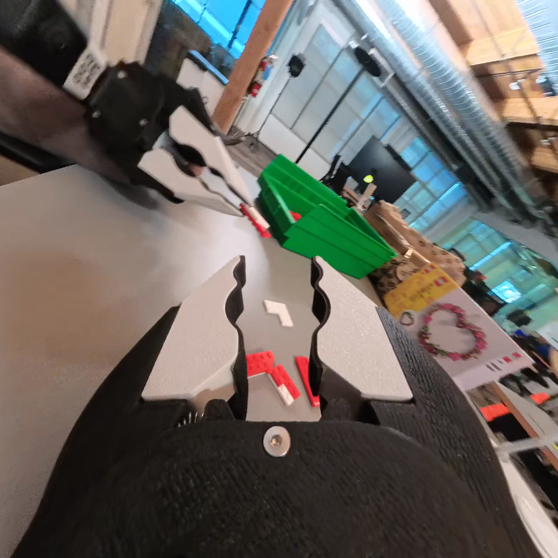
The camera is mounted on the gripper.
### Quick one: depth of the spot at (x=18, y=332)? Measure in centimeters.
12.6 cm.

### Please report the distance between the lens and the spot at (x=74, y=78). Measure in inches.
6.9 in.

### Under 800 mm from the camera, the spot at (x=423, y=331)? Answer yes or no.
Yes.

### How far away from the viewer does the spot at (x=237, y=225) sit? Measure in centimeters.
38.0 cm.

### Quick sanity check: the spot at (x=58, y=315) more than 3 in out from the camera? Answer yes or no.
Yes.

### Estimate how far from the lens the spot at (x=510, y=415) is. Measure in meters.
1.245 m.

